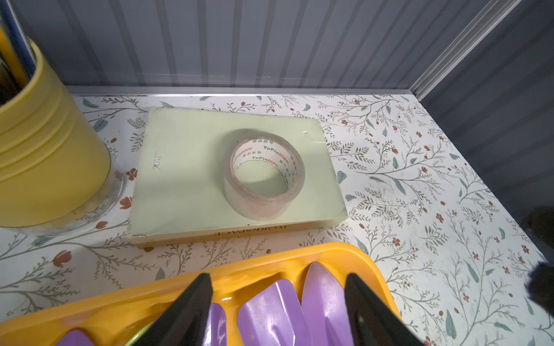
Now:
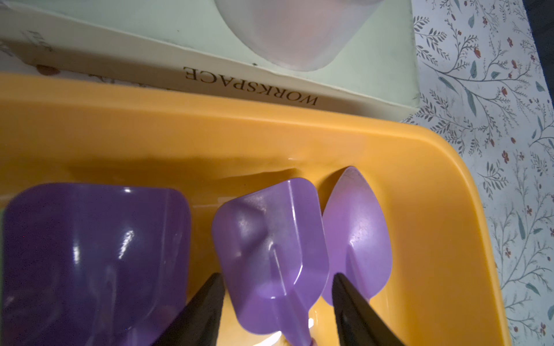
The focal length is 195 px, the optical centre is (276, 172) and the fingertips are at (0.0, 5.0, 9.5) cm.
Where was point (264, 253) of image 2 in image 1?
[269, 334]
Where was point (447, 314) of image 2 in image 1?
out of view
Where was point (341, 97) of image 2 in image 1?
[299, 223]
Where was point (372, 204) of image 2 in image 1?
[334, 283]
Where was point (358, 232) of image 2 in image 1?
[330, 306]
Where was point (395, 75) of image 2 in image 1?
[327, 201]
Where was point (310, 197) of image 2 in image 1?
[290, 291]
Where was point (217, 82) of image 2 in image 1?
[230, 233]
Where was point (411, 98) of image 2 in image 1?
[340, 211]
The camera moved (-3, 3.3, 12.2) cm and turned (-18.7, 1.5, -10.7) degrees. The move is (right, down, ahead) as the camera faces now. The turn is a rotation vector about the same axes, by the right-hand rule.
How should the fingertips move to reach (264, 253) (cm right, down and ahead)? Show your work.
Same point in image 1: (269, 334)
Lens distortion: small, but non-square pixels can throw off triangulation
Depth ≈ 11.0 cm
Right of the camera ≈ -0.7 cm
Down from the camera ≈ 4.3 cm
From the fingertips = (right, down, depth) − fingertips = (-0.7, 4.3, 11.0) − (0.0, 5.0, 9.5) = (-0.7, -0.7, 1.5) cm
Is that point where the fingertips would close? no
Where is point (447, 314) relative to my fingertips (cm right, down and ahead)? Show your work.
Same point in image 1: out of view, so can't triangulate
Depth ≈ 12.8 cm
Right of the camera ≈ 11.3 cm
Down from the camera ≈ 8.8 cm
From the fingertips = (right, down, depth) − fingertips = (11.3, 8.8, 12.8) − (0.0, 5.0, 9.5) = (11.3, 3.8, 3.3) cm
Is that point where the fingertips would close? no
